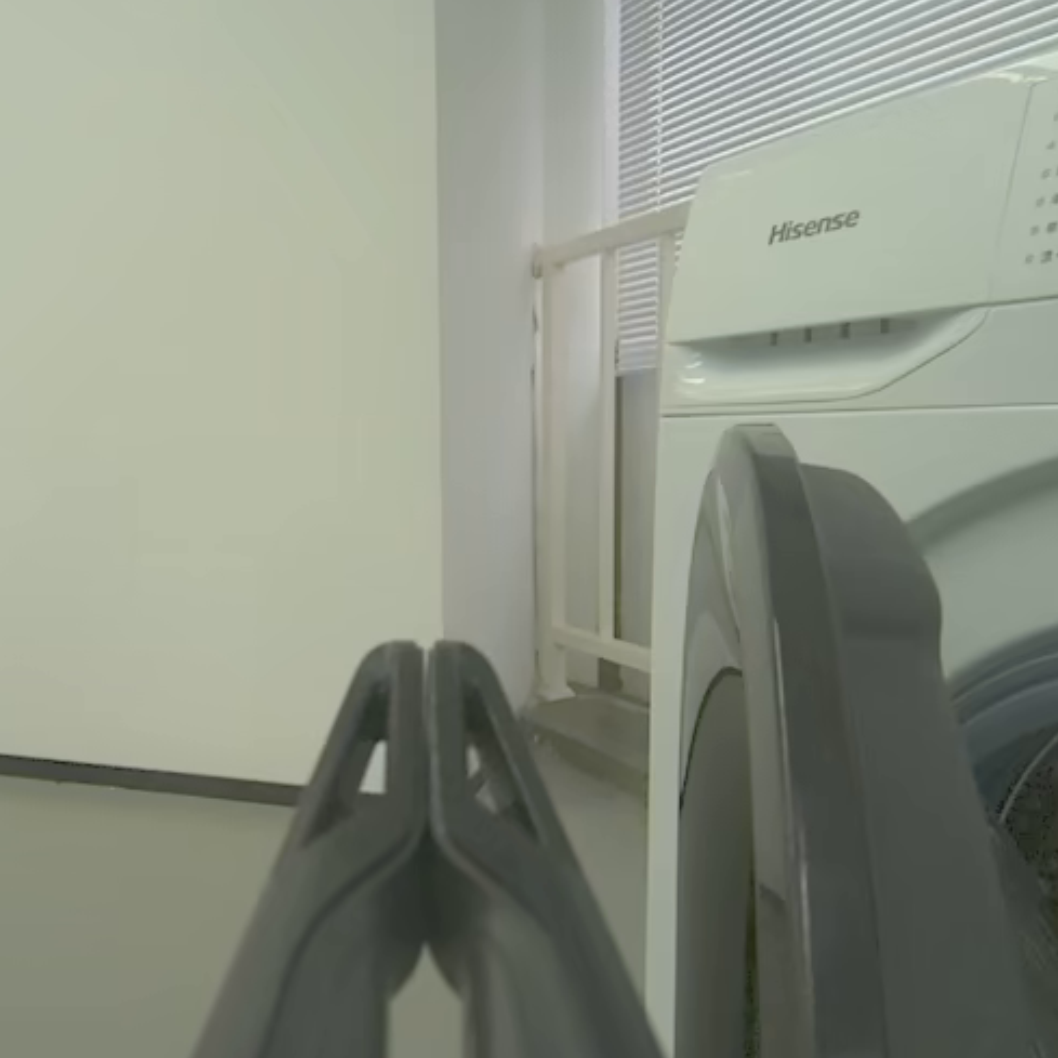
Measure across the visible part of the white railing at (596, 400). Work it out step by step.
Real span ≈ 77.4 cm
Edge pixels: (576, 654), (611, 225)
Span in pixels = √((611 − 576)² + (654 − 225)²) = 430 px
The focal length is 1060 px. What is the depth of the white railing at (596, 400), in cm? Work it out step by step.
Depth = focal length × real span / span in pixels = 1060 × 77.4 / 430 = 190.8 cm
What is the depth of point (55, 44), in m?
1.766
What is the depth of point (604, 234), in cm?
184.0
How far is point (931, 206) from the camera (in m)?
0.441
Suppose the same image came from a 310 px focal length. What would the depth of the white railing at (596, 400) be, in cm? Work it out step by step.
Depth = focal length × real span / span in pixels = 310 × 77.4 / 430 = 55.8 cm
